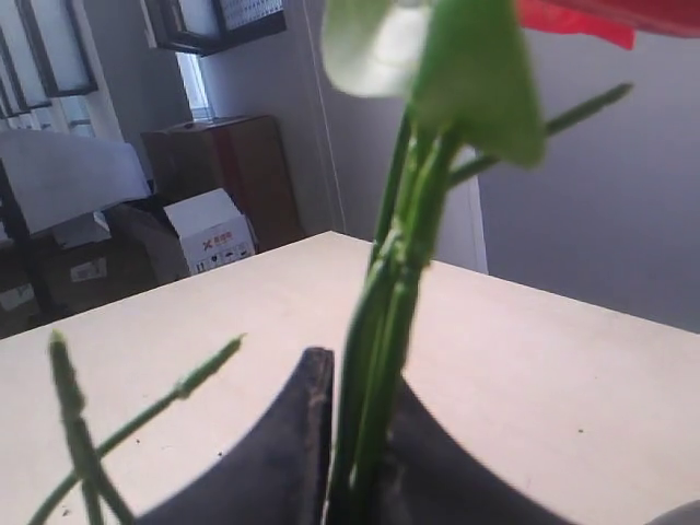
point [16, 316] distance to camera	1.32 meters
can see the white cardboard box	yes
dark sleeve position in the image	not in view
